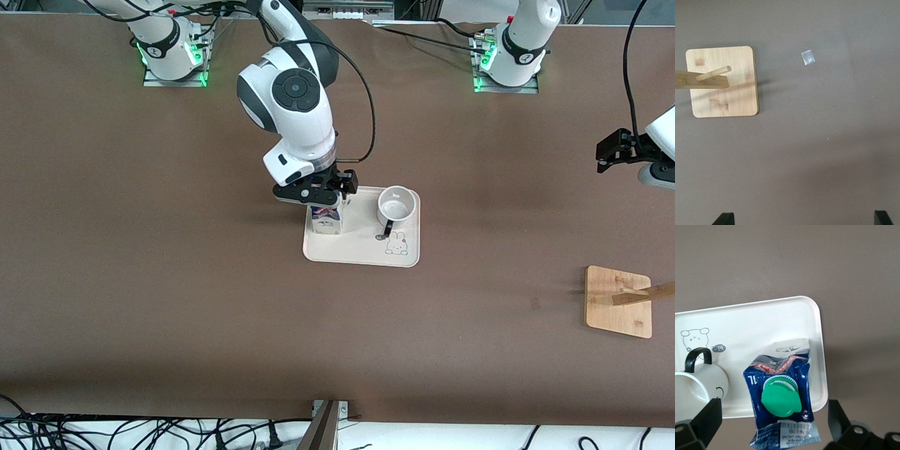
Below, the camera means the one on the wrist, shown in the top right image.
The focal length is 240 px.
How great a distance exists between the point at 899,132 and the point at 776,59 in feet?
1.091

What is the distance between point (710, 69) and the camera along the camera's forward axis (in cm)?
59.0

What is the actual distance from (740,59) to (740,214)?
38.9cm

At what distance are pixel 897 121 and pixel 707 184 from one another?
0.502 metres

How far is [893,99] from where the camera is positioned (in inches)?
20.29

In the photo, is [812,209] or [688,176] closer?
[812,209]

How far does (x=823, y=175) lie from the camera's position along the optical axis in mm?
565

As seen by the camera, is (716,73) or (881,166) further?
(881,166)

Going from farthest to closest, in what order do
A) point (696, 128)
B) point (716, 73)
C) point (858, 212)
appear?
point (696, 128)
point (858, 212)
point (716, 73)

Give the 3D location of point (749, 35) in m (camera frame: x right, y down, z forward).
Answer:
(-0.084, -0.175, 0.569)

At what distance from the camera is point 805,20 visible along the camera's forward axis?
540 millimetres

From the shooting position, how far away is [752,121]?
588 millimetres

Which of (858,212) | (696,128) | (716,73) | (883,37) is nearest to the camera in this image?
(716,73)

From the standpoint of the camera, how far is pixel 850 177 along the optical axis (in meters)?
0.552

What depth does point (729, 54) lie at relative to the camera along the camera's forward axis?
57.6 centimetres

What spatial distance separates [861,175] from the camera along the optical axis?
1.792 ft

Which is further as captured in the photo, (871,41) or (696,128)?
(696,128)

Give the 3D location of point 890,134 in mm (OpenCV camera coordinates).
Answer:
(242, 51, 523)

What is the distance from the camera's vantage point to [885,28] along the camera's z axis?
0.506 metres

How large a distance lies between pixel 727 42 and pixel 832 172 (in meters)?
0.396

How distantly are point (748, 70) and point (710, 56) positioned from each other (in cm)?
9.6

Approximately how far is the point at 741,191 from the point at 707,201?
99 millimetres

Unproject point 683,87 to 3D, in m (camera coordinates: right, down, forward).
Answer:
(-0.178, -0.041, 0.441)
